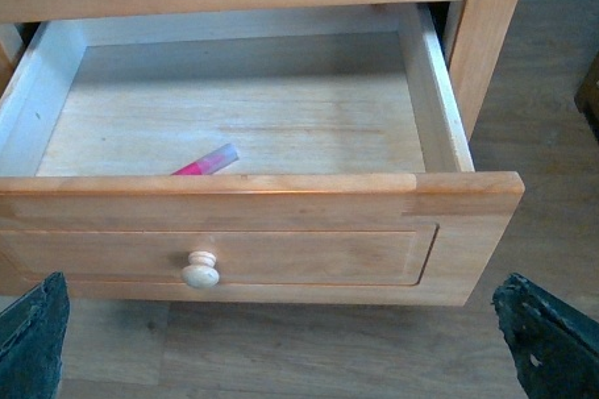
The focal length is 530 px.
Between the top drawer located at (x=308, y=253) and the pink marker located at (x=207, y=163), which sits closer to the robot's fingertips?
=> the top drawer
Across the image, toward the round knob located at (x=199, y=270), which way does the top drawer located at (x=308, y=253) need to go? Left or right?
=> left
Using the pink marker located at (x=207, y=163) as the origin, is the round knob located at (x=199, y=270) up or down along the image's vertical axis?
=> down
